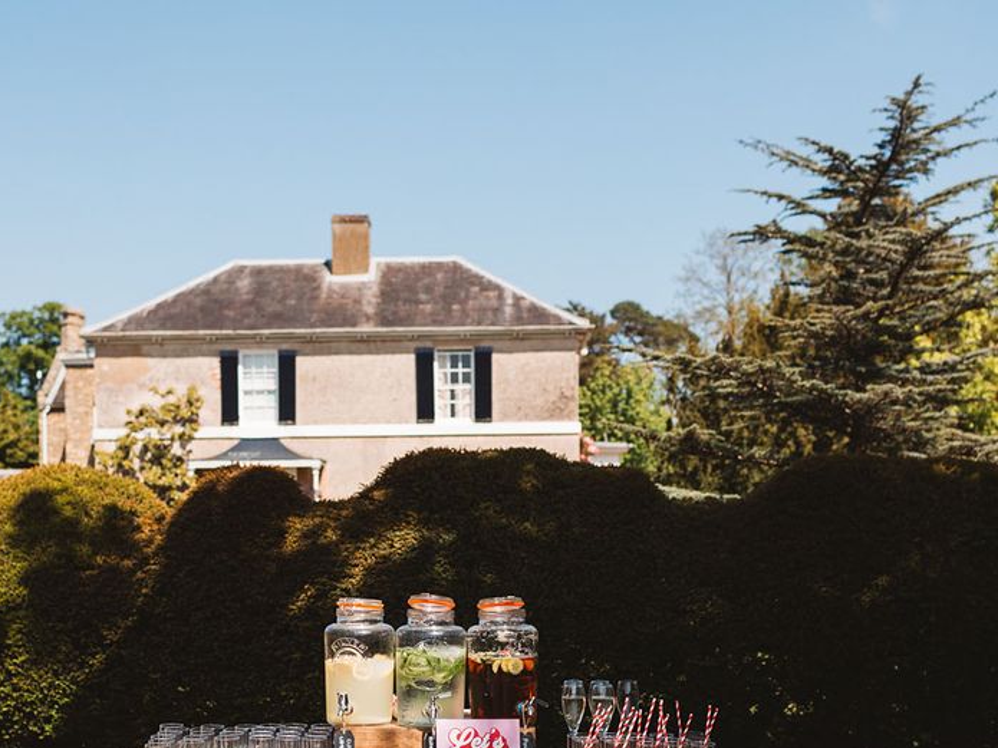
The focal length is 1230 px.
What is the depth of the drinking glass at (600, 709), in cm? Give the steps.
Edges: (603, 679), (600, 730)
Physical size ≈ 19.1 cm
Size in pixels = √((603 - 600)² + (730 - 679)²) = 51 px
Depth = focal length · physical size / size in pixels = 1230 · 19.1 / 51 = 460.6 cm
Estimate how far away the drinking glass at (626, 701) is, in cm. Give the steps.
Edges: (627, 679), (627, 722)
Physical size ≈ 16.5 cm
Size in pixels = 722 - 679 = 43 px
Depth = focal length · physical size / size in pixels = 1230 · 16.5 / 43 = 472.0 cm
